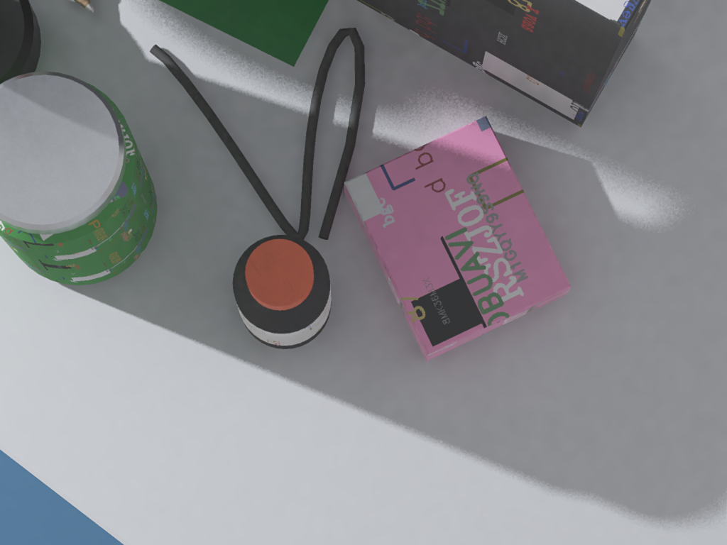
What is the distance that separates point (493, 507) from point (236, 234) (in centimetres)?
18.0

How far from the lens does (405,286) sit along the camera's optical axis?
44.66 inches

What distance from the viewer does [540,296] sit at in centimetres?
113.4

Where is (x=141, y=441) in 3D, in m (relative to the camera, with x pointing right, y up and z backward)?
(-0.106, -0.081, -1.151)

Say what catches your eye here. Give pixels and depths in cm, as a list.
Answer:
- bottle (282, 291): 106.1 cm

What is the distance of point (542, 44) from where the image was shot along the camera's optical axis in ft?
3.519

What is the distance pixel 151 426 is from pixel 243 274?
0.366ft

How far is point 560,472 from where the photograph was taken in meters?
1.150

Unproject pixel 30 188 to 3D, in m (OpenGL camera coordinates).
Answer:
(-0.140, 0.035, -1.018)

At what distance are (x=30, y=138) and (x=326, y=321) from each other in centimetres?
19.7

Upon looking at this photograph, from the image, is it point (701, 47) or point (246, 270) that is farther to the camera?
point (701, 47)

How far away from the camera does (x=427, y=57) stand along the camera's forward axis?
3.871 feet

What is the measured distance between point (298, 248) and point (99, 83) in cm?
17.1

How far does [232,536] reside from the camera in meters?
1.144

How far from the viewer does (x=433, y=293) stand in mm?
1134

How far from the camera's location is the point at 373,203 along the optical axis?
1.140 metres

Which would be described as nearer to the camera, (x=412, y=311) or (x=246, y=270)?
(x=246, y=270)
